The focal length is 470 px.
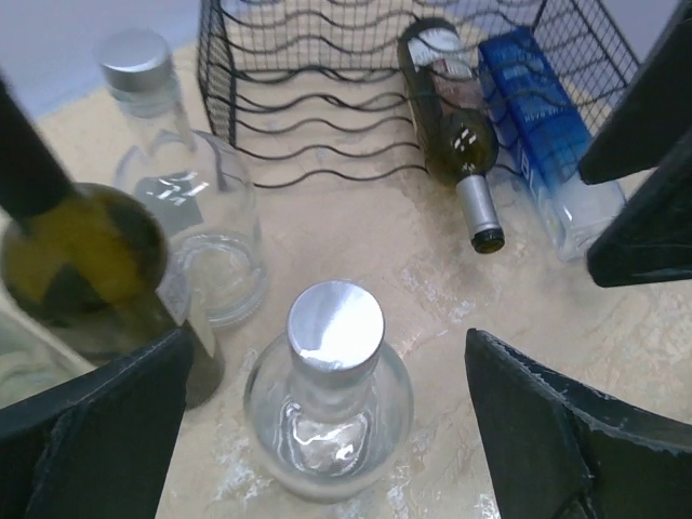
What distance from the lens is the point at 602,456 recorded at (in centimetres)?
6.9

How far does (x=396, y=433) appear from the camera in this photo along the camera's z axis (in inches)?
9.24

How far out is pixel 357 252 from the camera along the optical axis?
1.480 feet

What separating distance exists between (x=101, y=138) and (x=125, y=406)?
0.485 metres

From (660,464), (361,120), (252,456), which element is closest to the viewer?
(660,464)

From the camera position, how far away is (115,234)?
209 mm

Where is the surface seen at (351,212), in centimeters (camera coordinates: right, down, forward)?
(0.6, -4.8, 47.5)

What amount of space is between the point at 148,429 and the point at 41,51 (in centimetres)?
54.6

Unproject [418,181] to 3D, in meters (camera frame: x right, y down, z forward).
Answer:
(0.079, -0.085, 0.502)

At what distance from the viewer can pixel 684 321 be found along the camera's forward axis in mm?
436

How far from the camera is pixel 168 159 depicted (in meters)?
0.268

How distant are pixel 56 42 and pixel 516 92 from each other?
1.630ft

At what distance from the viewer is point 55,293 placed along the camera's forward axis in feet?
0.664

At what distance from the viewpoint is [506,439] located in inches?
4.32

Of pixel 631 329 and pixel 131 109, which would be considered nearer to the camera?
pixel 131 109

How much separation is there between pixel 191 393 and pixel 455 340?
0.224 metres

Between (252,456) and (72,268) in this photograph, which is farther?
(252,456)

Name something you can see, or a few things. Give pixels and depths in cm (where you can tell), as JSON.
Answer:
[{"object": "clear capped bottle", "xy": [334, 324]}, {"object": "dark green bottle", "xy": [77, 254], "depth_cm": 19.9}]
